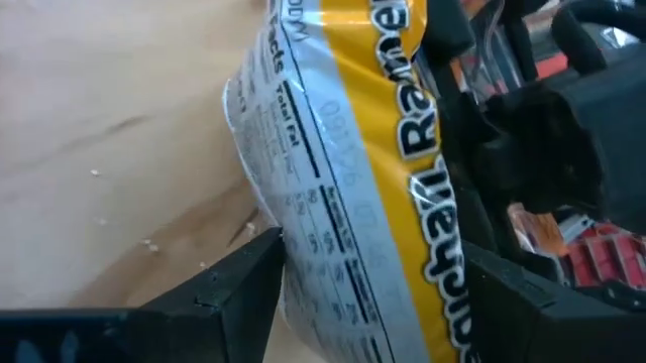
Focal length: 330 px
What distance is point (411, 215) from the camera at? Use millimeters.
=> 73mm
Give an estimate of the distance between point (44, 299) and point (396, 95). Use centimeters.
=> 10cm
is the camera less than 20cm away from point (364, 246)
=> yes
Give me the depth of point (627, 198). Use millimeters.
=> 105mm
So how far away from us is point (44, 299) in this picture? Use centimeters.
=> 8cm
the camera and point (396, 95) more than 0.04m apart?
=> yes
